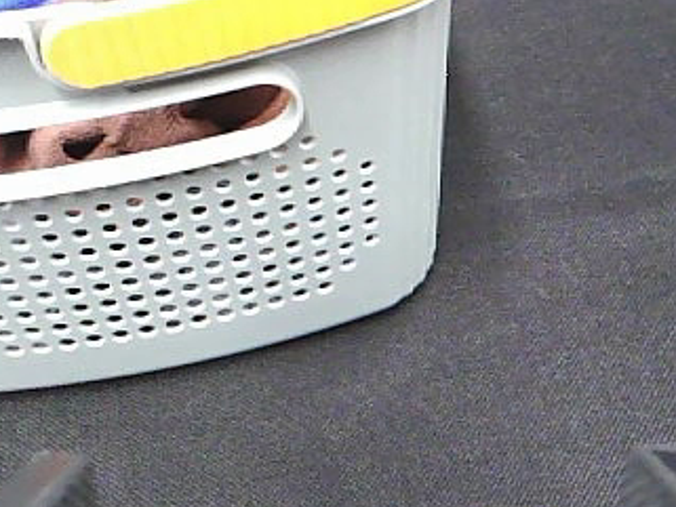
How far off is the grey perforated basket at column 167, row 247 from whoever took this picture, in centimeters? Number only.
36.2
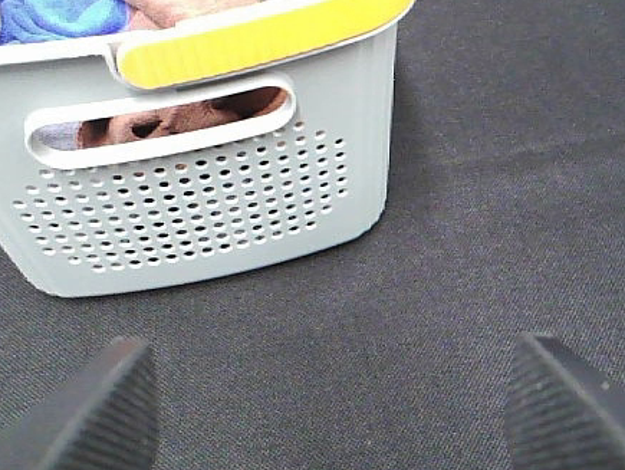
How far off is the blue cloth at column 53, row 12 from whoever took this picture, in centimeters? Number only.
48.2
